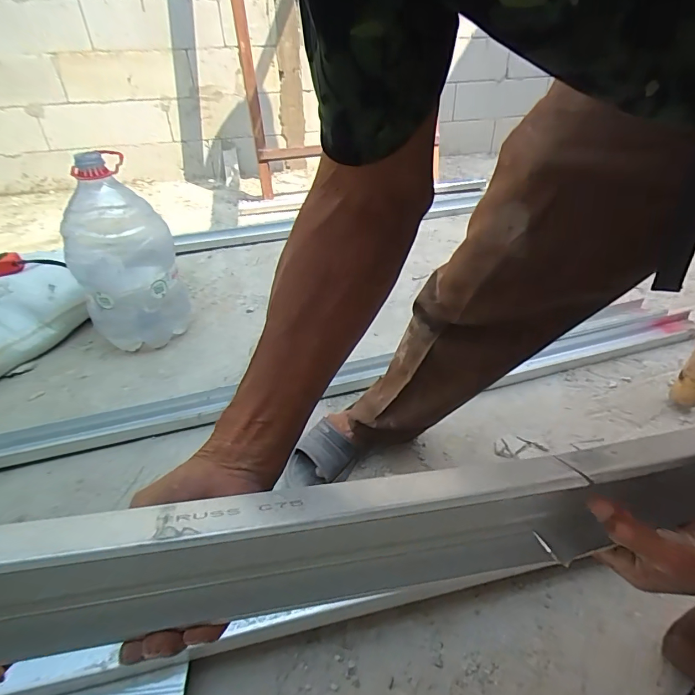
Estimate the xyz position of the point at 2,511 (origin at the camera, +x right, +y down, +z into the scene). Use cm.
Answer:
(-62.2, 29.6, 76.5)

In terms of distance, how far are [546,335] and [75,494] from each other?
2.814ft

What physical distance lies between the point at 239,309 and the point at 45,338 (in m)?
0.518

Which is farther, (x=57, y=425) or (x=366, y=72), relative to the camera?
(x=57, y=425)

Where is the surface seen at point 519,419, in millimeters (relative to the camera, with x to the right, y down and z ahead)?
(376, 156, 926)

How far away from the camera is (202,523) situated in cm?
25.2

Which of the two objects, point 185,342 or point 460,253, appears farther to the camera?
point 185,342

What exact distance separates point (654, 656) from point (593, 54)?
28.69 inches

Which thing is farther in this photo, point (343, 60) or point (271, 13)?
point (271, 13)

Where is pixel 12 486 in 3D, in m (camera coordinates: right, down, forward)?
(-0.635, 0.264, 0.805)

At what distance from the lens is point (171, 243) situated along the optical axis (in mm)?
1124

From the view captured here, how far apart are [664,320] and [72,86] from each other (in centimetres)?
285.1

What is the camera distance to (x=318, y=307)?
0.985ft

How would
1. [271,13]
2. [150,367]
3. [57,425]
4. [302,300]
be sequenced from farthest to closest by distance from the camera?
[271,13] > [150,367] > [57,425] > [302,300]

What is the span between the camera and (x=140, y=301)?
48.88 inches

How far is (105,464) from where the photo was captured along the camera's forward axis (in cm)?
84.2

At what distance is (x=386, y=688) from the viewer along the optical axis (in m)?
0.558

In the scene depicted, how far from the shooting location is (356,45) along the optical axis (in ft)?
0.736

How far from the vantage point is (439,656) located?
58.2cm

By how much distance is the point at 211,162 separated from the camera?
98.64 inches

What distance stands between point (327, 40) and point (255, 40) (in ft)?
7.985

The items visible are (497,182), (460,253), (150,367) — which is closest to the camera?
(497,182)

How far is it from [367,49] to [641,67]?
133 mm
